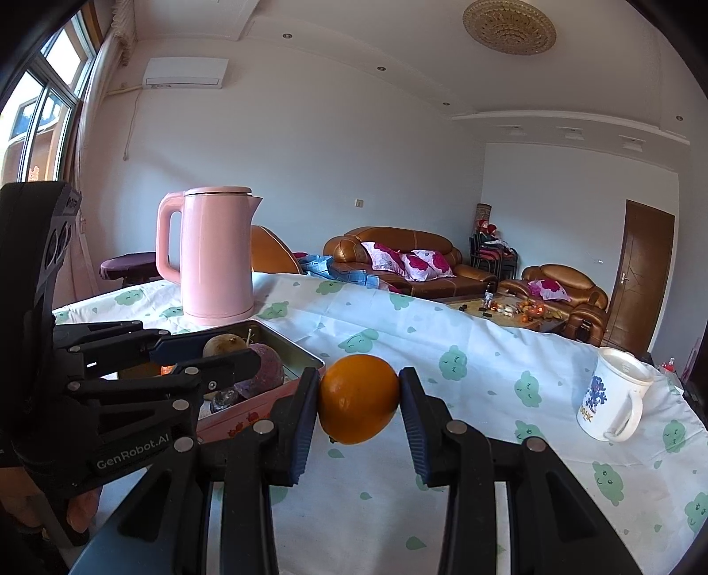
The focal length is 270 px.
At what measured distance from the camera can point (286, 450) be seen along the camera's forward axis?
0.221 feet

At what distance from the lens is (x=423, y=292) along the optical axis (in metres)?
2.46

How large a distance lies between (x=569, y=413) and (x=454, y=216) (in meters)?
4.10

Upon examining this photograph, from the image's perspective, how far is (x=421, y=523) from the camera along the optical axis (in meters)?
0.14

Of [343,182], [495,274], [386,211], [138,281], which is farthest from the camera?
[495,274]

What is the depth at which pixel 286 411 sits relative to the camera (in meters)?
0.09

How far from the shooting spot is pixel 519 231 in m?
3.66

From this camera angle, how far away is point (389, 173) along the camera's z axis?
3.03 m

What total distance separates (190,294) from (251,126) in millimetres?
2429

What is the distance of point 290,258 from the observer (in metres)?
1.39

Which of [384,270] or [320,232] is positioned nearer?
[384,270]

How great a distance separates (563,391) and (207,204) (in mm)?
606

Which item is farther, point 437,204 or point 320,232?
point 437,204

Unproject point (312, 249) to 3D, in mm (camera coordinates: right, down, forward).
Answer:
(-475, -583, 2795)

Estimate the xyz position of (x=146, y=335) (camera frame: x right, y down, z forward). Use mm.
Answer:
(-125, 18, 125)

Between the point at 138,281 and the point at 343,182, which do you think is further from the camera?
the point at 343,182

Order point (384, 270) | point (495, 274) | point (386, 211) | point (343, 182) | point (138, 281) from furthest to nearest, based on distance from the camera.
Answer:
point (495, 274) → point (386, 211) → point (343, 182) → point (384, 270) → point (138, 281)

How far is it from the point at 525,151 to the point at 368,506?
4956 millimetres

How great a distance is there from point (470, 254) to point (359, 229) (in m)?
2.15

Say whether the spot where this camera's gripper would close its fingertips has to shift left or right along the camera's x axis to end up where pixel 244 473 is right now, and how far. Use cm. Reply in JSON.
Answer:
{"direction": "left", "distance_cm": 3.0}

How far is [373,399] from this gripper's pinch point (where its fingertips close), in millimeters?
28

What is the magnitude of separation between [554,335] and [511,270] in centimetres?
395.1

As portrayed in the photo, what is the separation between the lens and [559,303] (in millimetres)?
2547

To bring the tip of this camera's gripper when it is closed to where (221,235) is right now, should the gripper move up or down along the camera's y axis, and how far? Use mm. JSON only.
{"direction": "up", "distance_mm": 145}

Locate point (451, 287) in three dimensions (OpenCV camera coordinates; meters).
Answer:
(0.977, -0.181, 2.701)

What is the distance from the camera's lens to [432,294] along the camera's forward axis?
2.52m

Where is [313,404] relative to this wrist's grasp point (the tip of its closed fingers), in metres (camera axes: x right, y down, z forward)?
(-0.018, 0.002, -0.030)
